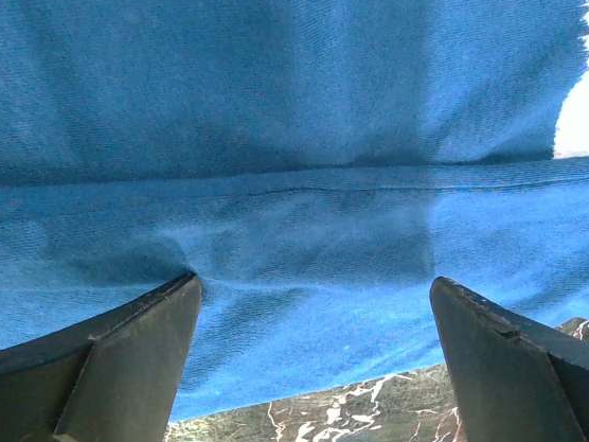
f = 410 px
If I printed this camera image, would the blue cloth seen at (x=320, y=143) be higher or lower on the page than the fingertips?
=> Higher.
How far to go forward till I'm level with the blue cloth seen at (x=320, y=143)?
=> Approx. 19 mm.
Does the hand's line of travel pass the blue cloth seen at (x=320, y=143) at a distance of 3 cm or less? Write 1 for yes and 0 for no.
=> 0
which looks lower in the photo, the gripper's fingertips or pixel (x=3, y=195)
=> The gripper's fingertips.
